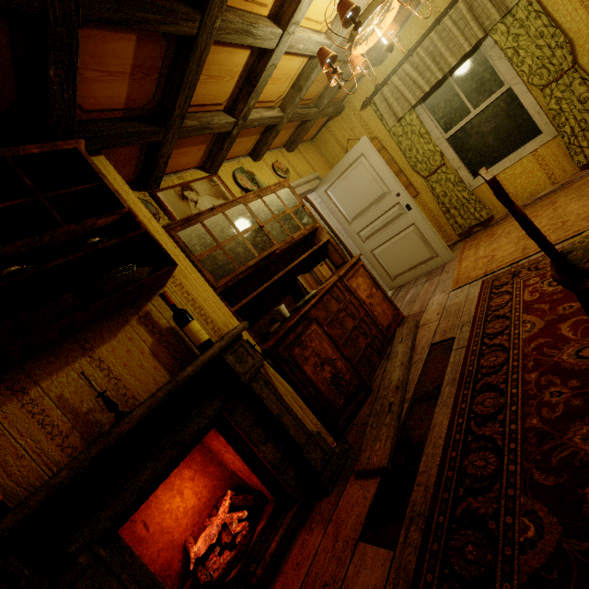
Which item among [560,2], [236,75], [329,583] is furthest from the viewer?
[560,2]

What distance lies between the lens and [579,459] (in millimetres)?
1157

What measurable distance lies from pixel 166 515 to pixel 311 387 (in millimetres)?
1293

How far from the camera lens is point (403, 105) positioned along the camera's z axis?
4145 mm

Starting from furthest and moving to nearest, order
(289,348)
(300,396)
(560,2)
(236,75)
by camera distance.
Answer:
(560,2) → (236,75) → (289,348) → (300,396)

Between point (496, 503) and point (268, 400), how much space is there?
1290 millimetres

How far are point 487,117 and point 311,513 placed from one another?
4.93 meters

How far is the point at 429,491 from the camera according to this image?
1474 mm

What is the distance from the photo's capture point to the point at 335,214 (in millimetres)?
4762

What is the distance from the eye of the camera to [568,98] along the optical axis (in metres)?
3.32

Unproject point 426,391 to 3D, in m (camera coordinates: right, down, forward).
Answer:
(0.98, 0.72, 2.18)

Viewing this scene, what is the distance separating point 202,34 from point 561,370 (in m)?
2.85

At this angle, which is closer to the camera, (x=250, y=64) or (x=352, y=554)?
(x=352, y=554)

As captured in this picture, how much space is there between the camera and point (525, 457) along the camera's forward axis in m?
1.30

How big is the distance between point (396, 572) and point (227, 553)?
1.08 m

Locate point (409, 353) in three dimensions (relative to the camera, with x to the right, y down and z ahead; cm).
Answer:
(105, 54, 268)

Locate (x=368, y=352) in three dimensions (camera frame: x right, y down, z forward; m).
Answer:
(0.75, 0.59, 2.98)

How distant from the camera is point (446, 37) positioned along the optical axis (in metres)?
3.56

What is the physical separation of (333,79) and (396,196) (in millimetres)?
1826

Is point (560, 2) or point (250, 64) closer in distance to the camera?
point (250, 64)

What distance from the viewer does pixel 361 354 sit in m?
2.89

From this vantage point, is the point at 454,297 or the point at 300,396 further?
the point at 454,297

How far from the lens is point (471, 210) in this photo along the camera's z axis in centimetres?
434
